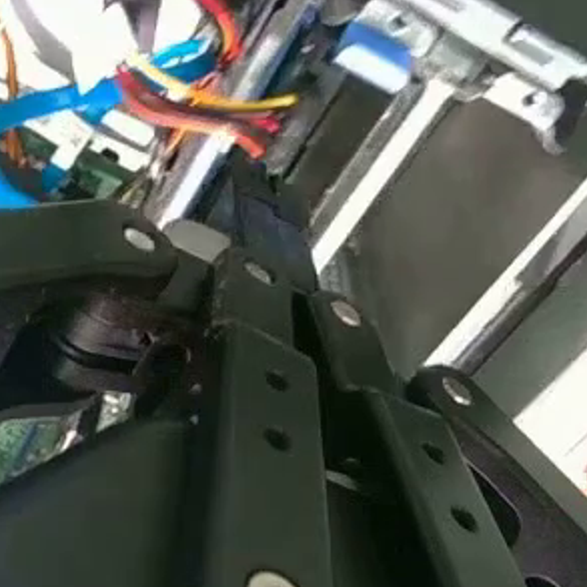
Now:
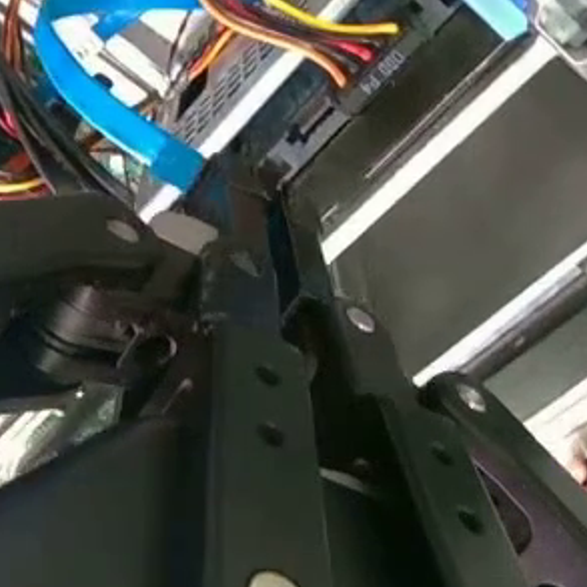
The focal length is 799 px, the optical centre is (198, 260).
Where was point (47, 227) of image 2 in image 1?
on the gripper
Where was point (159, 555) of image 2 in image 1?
on the gripper
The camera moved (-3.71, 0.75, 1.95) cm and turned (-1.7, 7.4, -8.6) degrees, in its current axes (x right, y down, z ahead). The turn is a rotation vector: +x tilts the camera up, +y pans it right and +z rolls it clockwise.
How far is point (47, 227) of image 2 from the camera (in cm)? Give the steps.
Same point in image 1: it moves with the camera, so can't triangulate
Estimated depth ≈ 10.3 cm
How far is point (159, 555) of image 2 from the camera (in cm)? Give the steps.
Same point in image 1: it moves with the camera, so can't triangulate
Estimated depth ≈ 7.0 cm
